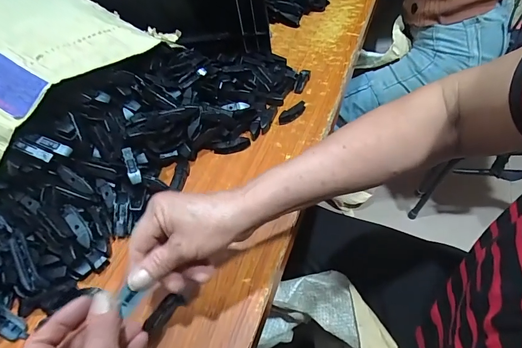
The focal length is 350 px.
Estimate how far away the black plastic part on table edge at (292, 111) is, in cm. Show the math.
Edges: (278, 121), (305, 105)
True size ≈ 5.0 cm
Apparent size = √((305 − 278)² + (121 − 105)²) = 31 px
Distance = focal length × true size / apparent size = 350 × 5.0 / 31 = 56.5 cm
